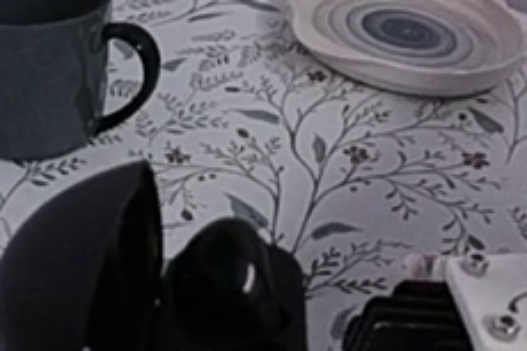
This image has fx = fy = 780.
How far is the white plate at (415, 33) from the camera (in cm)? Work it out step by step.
True span ≈ 17.8 cm
Opposite edges: (288, 11), (521, 50)
Span in the image = sqrt((521 - 288)^2 + (50 - 11)^2) = 236 px
Distance from the camera = focal length * true span / span in the image = 780 * 17.8 / 236 = 58.8 cm
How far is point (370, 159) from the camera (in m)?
0.45
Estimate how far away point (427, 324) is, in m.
0.17
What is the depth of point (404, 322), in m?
0.17
